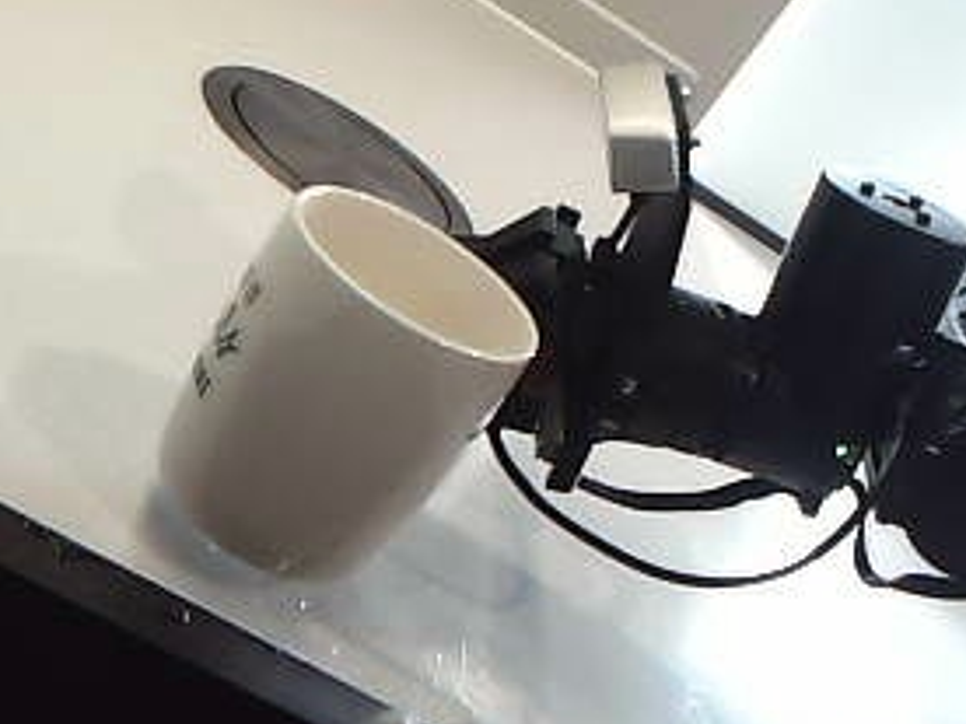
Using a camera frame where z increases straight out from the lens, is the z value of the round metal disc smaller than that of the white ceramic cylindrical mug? no
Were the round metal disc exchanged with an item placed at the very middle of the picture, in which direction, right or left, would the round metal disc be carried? right
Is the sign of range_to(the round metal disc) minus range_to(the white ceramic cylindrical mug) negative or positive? positive
